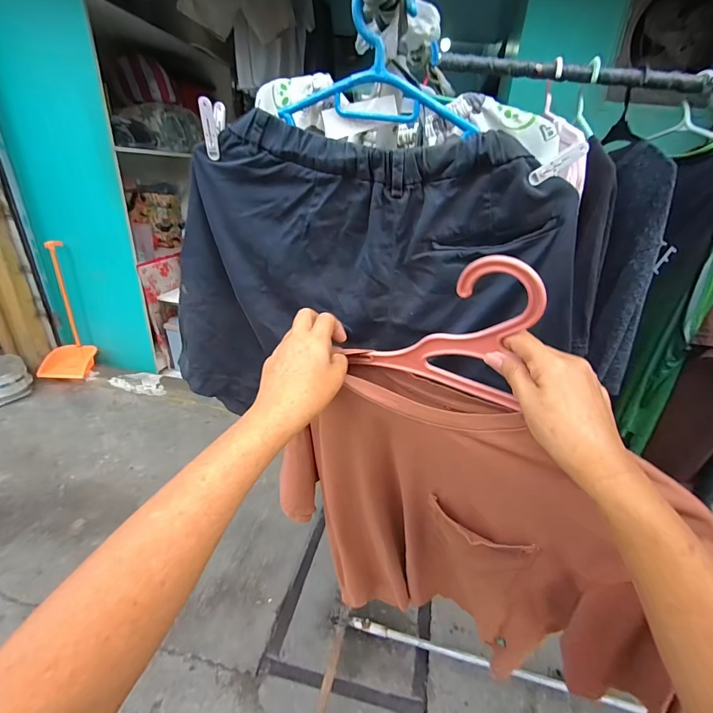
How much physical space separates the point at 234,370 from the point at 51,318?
238.1 cm

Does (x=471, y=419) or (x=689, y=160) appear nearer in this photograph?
(x=471, y=419)

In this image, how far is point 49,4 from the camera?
162.4cm

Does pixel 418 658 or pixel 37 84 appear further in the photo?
pixel 37 84

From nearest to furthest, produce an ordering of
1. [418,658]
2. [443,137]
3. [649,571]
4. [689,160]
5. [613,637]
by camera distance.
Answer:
1. [649,571]
2. [613,637]
3. [443,137]
4. [689,160]
5. [418,658]

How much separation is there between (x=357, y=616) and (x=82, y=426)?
5.525 ft

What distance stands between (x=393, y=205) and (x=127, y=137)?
2.203 meters

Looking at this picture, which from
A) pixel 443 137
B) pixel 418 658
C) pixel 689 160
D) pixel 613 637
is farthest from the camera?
pixel 418 658

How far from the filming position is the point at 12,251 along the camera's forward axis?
2.020 metres

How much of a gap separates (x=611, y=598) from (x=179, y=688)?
133.3cm

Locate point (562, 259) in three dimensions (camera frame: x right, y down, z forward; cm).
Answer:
(21.0, -9.8, 35.0)

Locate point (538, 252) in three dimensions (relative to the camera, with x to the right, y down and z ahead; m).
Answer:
(0.184, -0.106, 0.351)

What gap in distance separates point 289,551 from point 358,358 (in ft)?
4.327

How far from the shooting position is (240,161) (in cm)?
39.2

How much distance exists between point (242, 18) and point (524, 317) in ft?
7.604

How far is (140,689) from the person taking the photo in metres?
1.123

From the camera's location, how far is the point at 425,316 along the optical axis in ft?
1.342

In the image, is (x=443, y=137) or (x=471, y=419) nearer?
(x=471, y=419)

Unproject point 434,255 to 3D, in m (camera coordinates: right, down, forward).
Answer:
(0.086, -0.110, 0.382)

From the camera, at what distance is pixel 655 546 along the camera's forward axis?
0.708 feet

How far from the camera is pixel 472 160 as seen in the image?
1.085 feet

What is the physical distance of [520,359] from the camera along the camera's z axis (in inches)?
11.08

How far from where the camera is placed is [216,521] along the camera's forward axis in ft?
0.851
